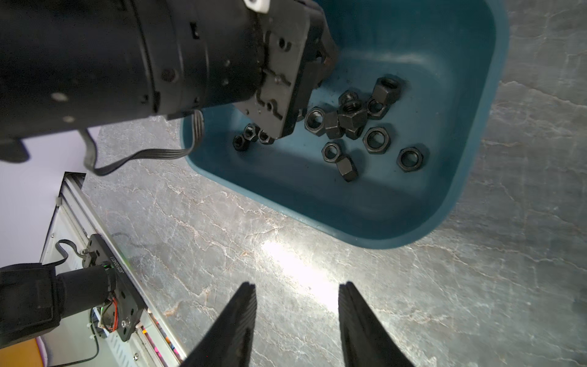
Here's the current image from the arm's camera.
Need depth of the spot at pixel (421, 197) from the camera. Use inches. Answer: 6.5 inches
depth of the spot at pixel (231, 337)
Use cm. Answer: 6.9 centimeters
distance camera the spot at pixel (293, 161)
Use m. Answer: 0.221 meters
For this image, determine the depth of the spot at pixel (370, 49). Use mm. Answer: 188 millimeters
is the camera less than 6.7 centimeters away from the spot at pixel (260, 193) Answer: nope
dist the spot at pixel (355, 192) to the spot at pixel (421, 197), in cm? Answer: 5.2 centimeters
